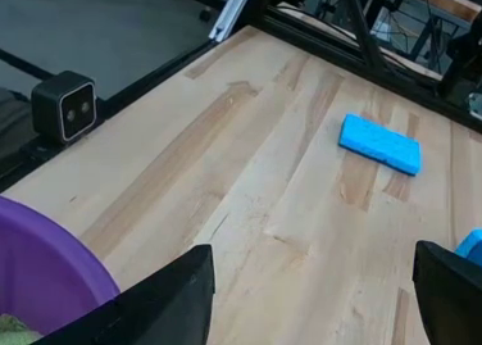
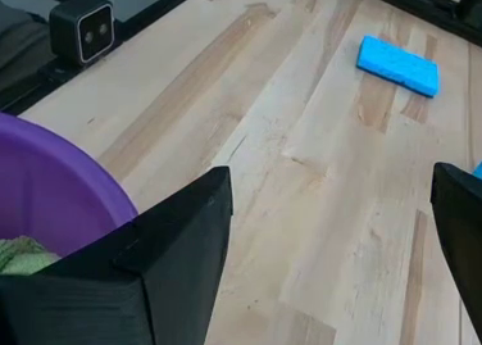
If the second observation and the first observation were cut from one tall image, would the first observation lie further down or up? up
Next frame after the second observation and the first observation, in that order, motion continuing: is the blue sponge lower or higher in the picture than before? lower
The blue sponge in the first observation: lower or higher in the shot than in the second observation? lower
